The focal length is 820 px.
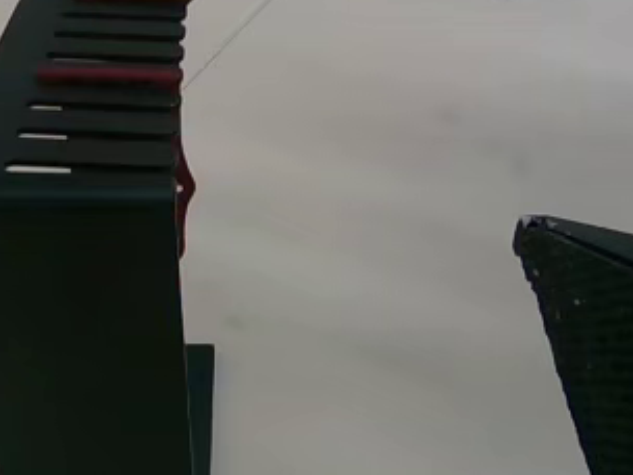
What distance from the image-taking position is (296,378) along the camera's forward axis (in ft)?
1.068

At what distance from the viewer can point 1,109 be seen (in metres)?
0.159

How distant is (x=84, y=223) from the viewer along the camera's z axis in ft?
0.476

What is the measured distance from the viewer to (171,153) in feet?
0.505

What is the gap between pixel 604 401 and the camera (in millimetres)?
93

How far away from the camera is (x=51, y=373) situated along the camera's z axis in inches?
6.53

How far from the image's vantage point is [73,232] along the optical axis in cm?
14.6

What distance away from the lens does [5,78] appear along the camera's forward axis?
168mm

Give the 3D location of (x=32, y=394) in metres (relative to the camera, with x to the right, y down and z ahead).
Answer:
(-0.061, 0.034, 0.169)

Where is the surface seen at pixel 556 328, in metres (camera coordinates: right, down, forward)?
(0.027, 0.010, 0.100)

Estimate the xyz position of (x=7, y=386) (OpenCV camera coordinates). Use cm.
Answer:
(-6.6, 3.2, 16.7)

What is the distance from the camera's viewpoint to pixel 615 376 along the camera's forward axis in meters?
0.090

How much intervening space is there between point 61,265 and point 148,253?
17 mm
